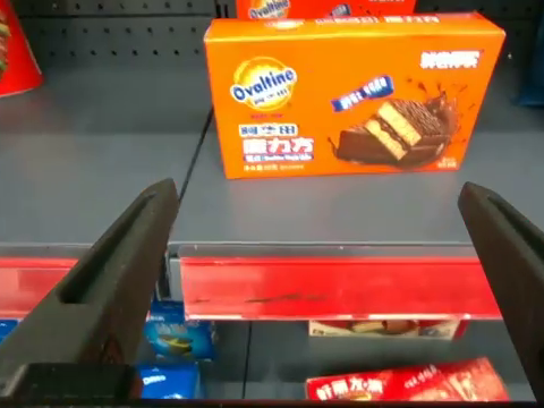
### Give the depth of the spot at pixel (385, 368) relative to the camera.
Around 57.5 cm.

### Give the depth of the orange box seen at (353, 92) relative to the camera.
Around 23.4 cm.

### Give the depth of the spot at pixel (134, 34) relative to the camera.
Around 44.5 cm.

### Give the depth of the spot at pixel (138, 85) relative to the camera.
Around 41.8 cm.

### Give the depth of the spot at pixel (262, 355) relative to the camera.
Around 60.7 cm.

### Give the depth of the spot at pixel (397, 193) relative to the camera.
Around 25.8 cm.

